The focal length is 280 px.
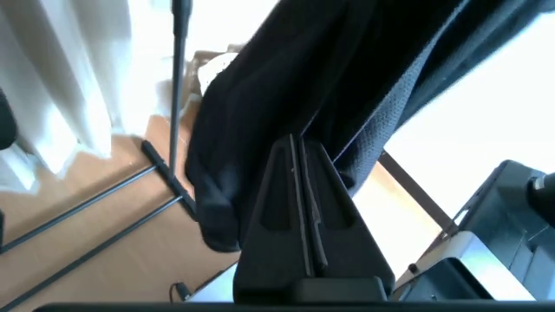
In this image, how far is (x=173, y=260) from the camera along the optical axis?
99.2 centimetres

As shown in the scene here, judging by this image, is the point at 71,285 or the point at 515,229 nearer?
the point at 515,229

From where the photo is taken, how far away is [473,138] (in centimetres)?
117.1

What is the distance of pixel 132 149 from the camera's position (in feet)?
3.764

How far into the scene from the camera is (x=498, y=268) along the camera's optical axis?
0.329 m

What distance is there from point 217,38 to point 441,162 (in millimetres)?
1144

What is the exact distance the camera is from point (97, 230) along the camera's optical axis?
95.9 centimetres

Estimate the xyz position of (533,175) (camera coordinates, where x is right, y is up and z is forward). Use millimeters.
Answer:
(390, -29, 419)

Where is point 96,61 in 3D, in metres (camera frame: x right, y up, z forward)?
(-0.498, 0.264, 0.780)

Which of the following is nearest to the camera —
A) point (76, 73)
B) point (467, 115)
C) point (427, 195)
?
point (76, 73)

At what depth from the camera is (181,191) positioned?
1.112m

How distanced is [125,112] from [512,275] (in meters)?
1.123

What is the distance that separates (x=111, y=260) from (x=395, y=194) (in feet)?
4.290

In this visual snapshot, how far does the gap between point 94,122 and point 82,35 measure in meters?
0.338

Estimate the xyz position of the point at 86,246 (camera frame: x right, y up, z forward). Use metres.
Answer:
(-0.627, -0.300, 0.927)

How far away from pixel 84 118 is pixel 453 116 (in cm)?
139.7

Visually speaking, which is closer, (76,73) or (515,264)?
(515,264)

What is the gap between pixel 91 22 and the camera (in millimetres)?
663

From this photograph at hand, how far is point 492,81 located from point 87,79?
1.362 metres

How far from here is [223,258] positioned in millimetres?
1049

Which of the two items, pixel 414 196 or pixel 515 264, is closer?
pixel 515 264

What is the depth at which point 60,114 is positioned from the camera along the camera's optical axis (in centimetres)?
89.0

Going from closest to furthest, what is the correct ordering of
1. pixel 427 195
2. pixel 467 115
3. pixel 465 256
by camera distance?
pixel 465 256
pixel 467 115
pixel 427 195
